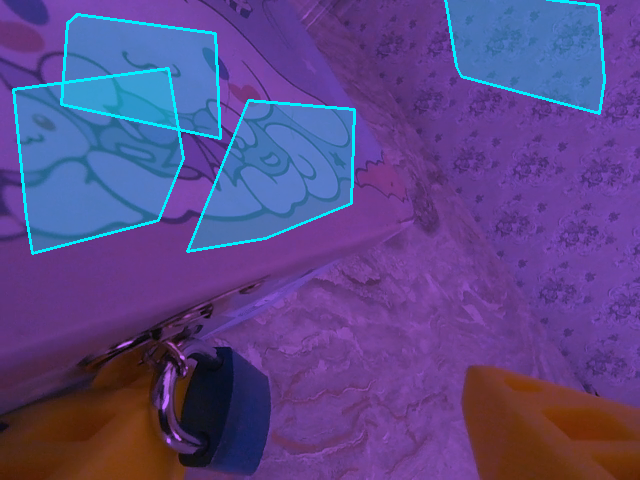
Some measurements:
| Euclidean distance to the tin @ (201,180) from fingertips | 2.3 inches |
